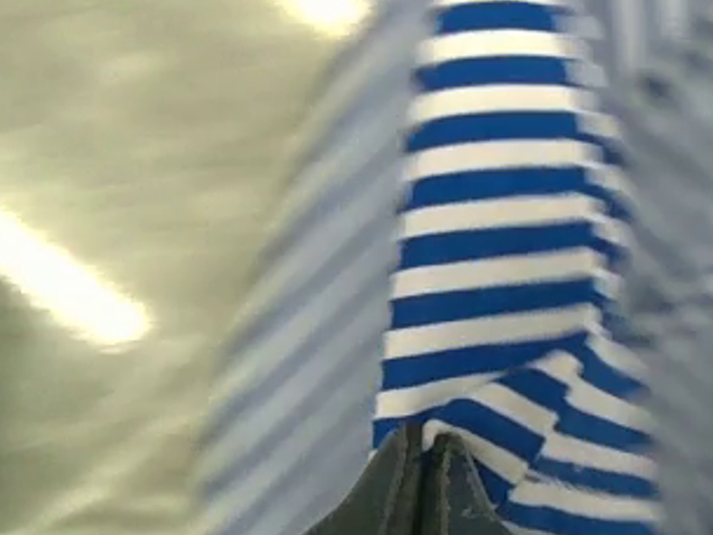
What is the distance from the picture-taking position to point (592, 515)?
0.229 m

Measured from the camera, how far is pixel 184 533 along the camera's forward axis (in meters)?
0.238

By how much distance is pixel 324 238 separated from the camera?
0.225 meters

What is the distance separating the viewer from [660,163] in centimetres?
21.9

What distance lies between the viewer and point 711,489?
0.232 m

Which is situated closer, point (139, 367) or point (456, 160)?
point (456, 160)

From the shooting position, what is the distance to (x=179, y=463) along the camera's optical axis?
0.769ft

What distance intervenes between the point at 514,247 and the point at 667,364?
54 millimetres

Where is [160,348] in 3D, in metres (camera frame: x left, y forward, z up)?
(0.047, 0.229, -0.020)

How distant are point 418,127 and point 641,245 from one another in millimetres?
62

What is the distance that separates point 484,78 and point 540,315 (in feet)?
0.185

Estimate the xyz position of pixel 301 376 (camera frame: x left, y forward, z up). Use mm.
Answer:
(13, 231, -27)

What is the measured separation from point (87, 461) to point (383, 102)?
0.375 ft

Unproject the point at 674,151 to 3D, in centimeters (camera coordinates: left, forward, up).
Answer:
(-7.7, 21.8, 2.8)

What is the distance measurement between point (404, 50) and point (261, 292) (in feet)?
0.217

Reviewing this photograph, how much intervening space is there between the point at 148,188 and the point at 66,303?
3.4 cm

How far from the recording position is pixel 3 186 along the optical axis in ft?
0.729

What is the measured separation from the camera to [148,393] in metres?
0.231

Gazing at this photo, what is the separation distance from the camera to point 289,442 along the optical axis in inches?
9.20
